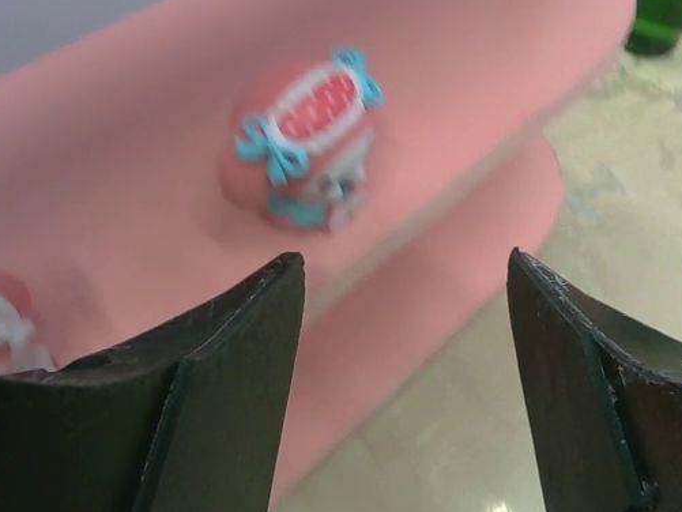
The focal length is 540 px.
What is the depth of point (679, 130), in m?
0.46
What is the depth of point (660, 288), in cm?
37.7
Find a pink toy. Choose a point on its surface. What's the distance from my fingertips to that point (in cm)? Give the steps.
Where the fingertips would meet: at (403, 263), depth ~ 14.9 cm
Pink toy: at (305, 125), depth ~ 14.4 cm
Ahead = object depth - fingertip depth = 14.4 - 14.9 = -0.5 cm
Right of the fingertips ~ -2.6 cm
Down from the fingertips ~ -3.7 cm
Distance = sqrt(ahead**2 + right**2 + down**2) = sqrt((-0.5)**2 + (-2.6)**2 + (-3.7)**2) = 4.5 cm
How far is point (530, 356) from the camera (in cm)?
12.1
